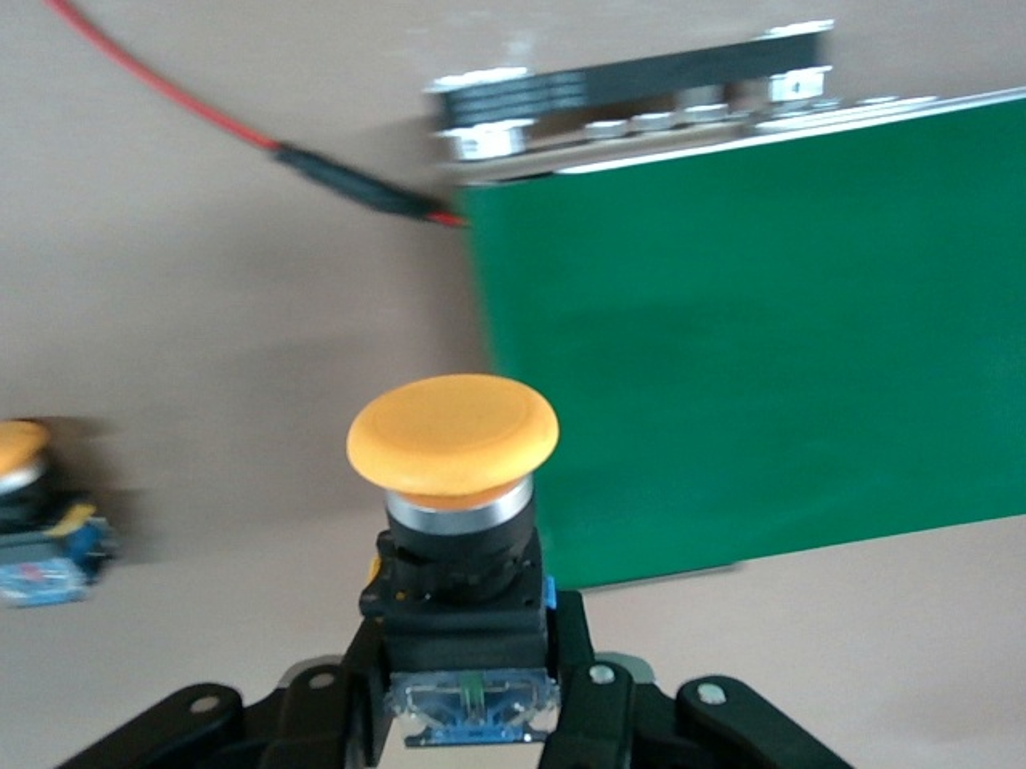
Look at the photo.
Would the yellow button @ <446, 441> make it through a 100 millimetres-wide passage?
Yes
